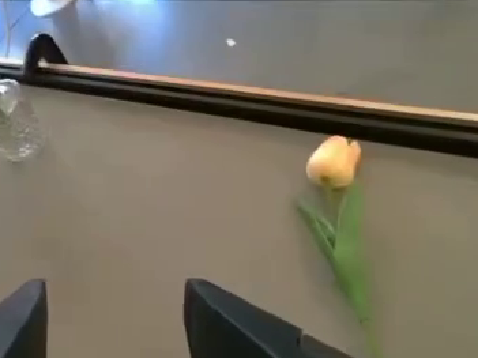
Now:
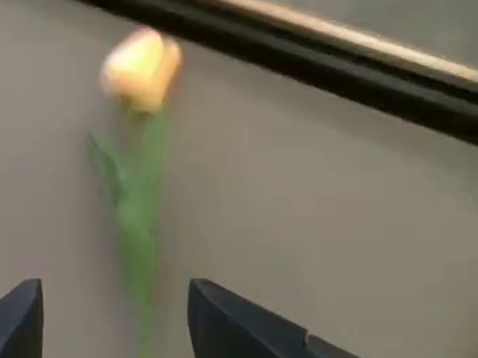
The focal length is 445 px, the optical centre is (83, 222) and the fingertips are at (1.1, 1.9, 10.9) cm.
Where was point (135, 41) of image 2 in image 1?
[326, 143]
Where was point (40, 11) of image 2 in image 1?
[254, 135]
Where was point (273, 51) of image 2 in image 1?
[444, 140]
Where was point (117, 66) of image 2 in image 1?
[315, 158]
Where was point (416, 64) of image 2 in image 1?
out of view
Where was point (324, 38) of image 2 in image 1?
out of view
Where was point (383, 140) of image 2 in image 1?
out of view
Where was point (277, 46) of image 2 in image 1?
[446, 136]
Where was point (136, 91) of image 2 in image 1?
[331, 172]
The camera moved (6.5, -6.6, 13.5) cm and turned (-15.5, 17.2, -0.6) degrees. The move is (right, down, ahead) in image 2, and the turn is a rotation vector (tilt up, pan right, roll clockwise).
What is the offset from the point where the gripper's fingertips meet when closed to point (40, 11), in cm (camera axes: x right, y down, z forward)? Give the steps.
Match in image 1: (254, 135)
Lens distortion: small
With the camera's turn undone = (254, 135) rotated by (15.5, -17.2, 0.6) degrees = (122, 11)
Disparity in x = 122 − 40 = 82 px
Pixels from centre = 122 − 83 = 39 px
Depth = (focal length × move right − pixels from centre × move ahead) / disparity = (445 × 6.5 − 39 × 13.5) / 82 = (2892.5 − 526.5) / 82 = 2366 / 82 = 28.9 cm
Right of the camera = (x − centre x) × depth / focal length = (40 − 83) × 28.9 / 445 = -2.8 cm
Down from the camera = (y − centre y) × depth / focal length = (11 − 222) × 28.9 / 445 = -13.7 cm
From the fingertips = (right, down, depth) − fingertips = (-2.8, -13.7, 28.9) − (1.1, 1.9, 10.9) = (-3.9, -15.6, 18.0) cm
Between the fingers? no
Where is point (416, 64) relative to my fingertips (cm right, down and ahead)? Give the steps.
Match in image 1: out of view, so can't triangulate
Depth ≈ 22.7 cm
Right of the camera ≈ 17.2 cm
Down from the camera ≈ -8.2 cm
From the fingertips = (right, down, depth) − fingertips = (17.2, -8.2, 22.7) − (1.1, 1.9, 10.9) = (16.1, -10.1, 11.8) cm
Between the fingers? no
